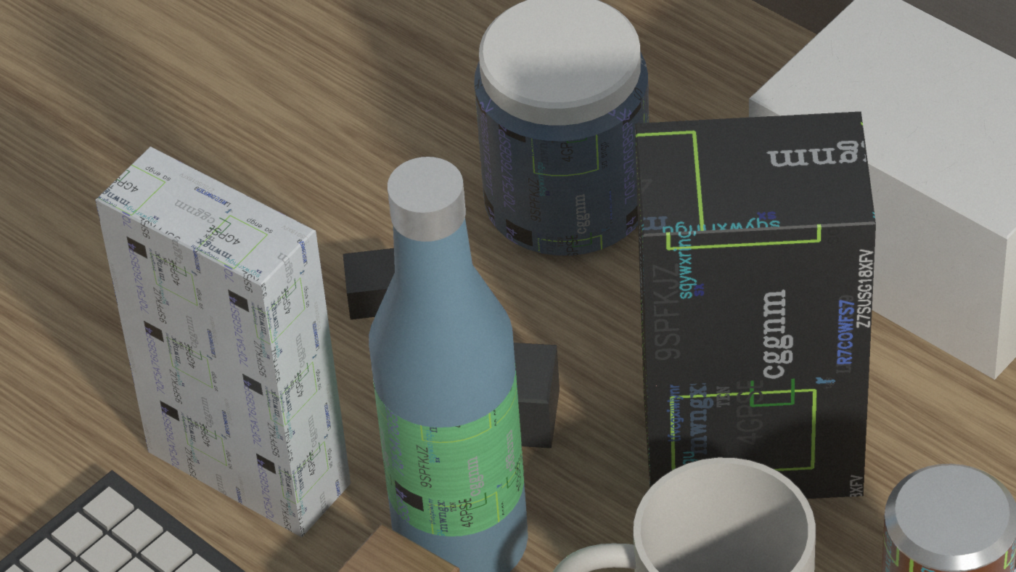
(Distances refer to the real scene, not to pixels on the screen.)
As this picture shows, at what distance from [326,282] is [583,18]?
17.7cm

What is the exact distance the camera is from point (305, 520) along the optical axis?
1.514 m

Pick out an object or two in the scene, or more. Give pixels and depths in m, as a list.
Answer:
- bottle (446,383): 1.389 m
- block (367,280): 1.592 m

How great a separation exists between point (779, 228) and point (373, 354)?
6.92 inches

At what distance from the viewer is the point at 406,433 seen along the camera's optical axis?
141.9 centimetres

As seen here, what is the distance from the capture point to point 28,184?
1.671 meters

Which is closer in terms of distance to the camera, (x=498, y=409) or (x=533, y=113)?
(x=498, y=409)

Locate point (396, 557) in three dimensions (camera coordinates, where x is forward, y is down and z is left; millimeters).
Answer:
(1456, 116, 48)

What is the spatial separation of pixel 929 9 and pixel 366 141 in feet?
1.160

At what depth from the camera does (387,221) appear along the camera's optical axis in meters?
1.642

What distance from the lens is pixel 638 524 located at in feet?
4.630

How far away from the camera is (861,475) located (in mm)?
1506

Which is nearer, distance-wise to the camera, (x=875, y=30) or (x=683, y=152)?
(x=683, y=152)

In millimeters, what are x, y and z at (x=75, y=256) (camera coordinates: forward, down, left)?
(1637, -14, 209)

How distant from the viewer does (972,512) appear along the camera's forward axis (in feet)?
4.403

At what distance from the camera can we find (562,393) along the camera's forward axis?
5.137 feet

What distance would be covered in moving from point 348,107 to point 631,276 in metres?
0.182

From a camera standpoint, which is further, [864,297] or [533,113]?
[533,113]
